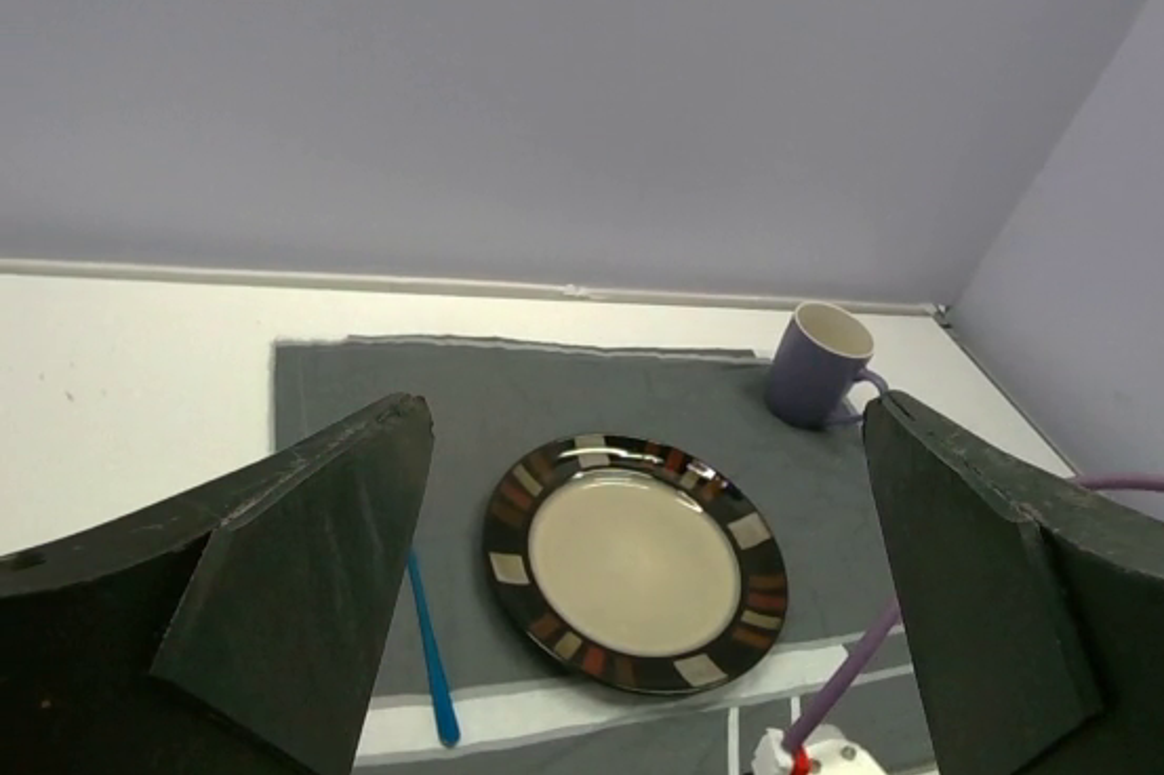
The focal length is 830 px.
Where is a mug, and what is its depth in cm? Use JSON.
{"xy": [826, 350], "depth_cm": 74.3}
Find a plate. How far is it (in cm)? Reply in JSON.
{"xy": [634, 561], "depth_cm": 59.2}
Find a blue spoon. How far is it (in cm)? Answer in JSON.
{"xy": [447, 723], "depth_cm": 46.2}
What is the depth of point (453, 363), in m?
0.701
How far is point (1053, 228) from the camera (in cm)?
100.1
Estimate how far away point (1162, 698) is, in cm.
6.0
